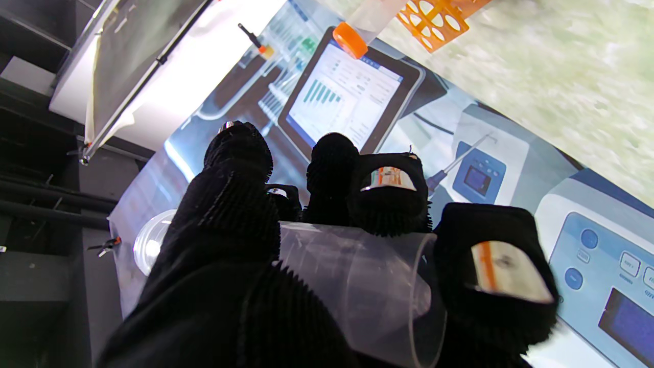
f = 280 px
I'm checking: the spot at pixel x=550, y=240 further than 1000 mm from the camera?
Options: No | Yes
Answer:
No
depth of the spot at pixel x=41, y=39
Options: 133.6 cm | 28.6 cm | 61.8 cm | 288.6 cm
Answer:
288.6 cm
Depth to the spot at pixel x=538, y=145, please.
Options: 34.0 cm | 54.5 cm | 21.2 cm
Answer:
54.5 cm
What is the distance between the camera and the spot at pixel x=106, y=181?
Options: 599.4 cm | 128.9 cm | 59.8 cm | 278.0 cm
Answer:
278.0 cm
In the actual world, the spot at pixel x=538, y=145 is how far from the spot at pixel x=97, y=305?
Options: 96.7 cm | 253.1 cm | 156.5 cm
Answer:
253.1 cm
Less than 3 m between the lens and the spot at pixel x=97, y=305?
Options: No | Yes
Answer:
Yes
